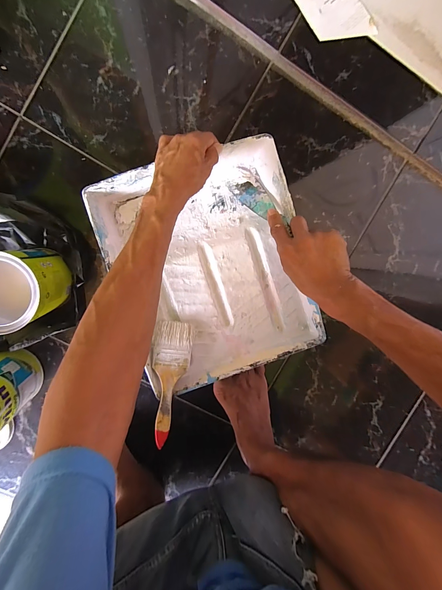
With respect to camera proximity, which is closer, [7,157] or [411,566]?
[411,566]

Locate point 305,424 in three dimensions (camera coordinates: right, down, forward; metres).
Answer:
(0.164, 0.249, 0.567)

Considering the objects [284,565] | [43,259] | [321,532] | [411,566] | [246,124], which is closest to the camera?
[411,566]

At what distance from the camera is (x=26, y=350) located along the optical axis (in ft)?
1.457

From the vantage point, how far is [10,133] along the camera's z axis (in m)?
0.379

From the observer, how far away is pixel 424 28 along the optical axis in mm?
439

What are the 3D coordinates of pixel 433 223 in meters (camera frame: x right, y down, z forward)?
(0.402, -0.141, 0.524)

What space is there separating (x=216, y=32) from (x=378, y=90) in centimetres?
29.1

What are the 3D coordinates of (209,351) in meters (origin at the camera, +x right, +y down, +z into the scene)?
(-0.022, 0.091, 0.462)

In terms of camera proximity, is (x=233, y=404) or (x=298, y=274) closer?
(x=298, y=274)

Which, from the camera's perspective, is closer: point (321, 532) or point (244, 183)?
point (321, 532)

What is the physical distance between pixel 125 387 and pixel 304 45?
561mm

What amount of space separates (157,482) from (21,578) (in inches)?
16.98

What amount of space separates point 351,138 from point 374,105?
0.059 metres

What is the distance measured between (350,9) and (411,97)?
17.6 centimetres

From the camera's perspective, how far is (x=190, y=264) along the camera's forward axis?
1.439 ft

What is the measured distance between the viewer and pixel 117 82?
389mm

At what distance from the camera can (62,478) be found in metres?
0.176

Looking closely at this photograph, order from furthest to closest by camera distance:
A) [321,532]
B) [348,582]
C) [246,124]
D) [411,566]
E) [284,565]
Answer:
[246,124] → [284,565] → [321,532] → [348,582] → [411,566]

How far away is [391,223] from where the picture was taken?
511mm

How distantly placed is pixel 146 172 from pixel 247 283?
236 millimetres

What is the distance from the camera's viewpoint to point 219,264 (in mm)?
445

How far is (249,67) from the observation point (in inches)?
16.39
